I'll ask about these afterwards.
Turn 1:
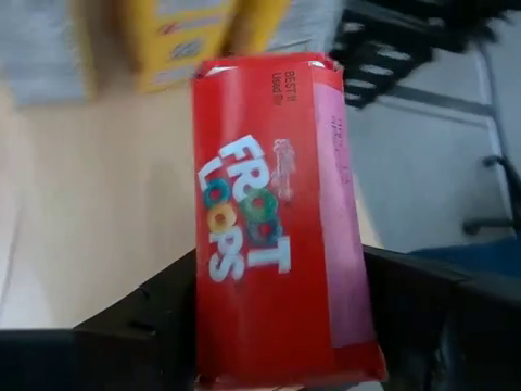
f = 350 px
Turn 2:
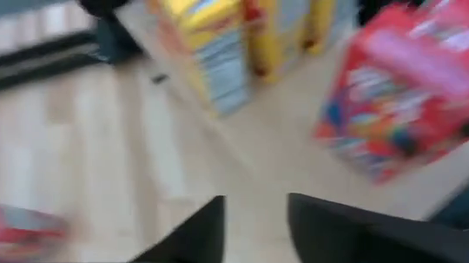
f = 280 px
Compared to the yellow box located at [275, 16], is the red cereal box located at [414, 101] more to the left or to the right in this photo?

right

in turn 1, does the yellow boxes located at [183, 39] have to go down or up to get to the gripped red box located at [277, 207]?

down

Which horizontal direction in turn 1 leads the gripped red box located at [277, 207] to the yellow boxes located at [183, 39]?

left

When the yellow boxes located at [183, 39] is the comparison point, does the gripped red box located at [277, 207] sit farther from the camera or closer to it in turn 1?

closer

